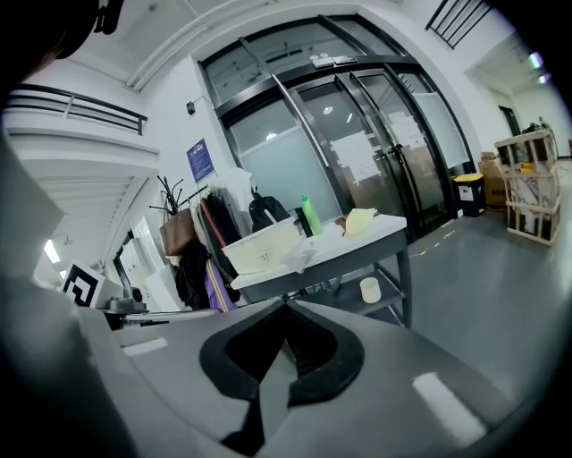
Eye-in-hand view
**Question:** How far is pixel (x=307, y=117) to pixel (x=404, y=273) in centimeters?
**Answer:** 174.3cm

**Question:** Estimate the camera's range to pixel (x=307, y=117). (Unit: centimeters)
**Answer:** 129.6cm

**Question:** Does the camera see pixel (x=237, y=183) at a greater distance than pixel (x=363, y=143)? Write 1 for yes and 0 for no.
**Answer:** 0

